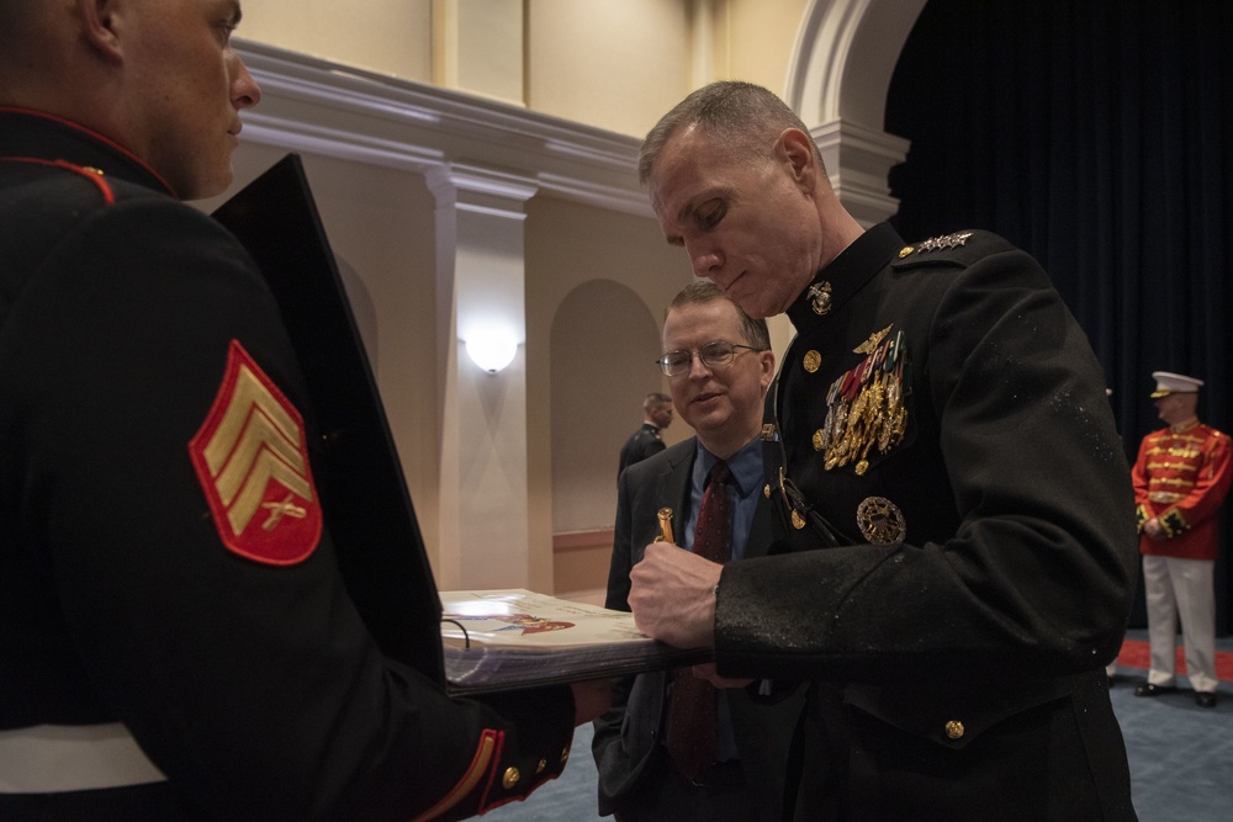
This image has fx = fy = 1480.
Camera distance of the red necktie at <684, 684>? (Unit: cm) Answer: 217.6 cm.
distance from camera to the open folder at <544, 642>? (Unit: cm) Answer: 150.5 cm.
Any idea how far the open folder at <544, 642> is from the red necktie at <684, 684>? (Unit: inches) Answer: 28.1 in.
